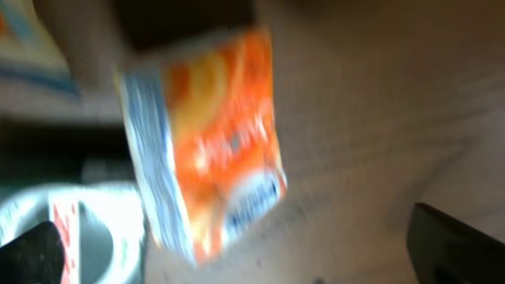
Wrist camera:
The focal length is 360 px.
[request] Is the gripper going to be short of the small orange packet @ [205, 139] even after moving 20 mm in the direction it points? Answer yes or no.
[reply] Yes.
